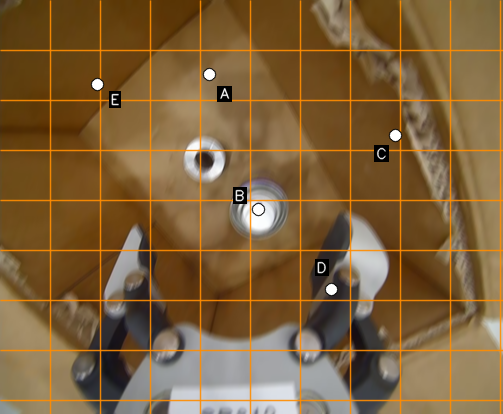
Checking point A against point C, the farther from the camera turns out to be point A.
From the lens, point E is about 176 mm away.
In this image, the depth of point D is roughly 75 mm.
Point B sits 134 mm from the camera.
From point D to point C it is 75 mm.
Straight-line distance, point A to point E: 111 mm.
